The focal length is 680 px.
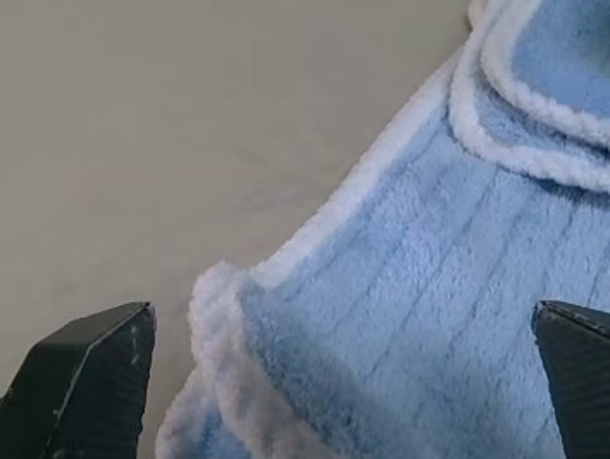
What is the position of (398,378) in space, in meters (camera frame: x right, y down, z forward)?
(0.018, 0.029, 0.131)

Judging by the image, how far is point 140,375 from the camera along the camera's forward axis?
90 millimetres

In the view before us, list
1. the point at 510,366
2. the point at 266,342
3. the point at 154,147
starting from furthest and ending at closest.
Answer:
the point at 154,147 > the point at 510,366 > the point at 266,342

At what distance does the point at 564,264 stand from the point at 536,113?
0.045 metres

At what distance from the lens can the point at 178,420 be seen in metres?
0.101

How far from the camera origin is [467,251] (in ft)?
0.528

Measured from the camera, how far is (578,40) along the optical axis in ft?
0.680

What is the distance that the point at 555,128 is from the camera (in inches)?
7.16

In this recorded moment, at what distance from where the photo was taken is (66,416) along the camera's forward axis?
2.61 inches

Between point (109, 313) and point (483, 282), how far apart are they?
94 mm

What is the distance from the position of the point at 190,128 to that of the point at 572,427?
5.81 inches

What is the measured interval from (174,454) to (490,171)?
11.5 centimetres

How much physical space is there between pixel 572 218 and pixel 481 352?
2.00 inches

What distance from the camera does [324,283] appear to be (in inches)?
5.77

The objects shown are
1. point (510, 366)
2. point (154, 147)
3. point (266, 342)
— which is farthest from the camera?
point (154, 147)

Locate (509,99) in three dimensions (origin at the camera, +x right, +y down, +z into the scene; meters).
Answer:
(0.055, -0.035, 0.188)

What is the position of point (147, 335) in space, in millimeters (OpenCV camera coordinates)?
(-22, 15, 93)

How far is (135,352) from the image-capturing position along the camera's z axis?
8.9cm

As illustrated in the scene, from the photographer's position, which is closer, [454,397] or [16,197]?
[454,397]

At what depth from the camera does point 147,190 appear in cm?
18.9

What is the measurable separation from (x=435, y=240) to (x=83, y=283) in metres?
0.086

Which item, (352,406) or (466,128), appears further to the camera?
(466,128)
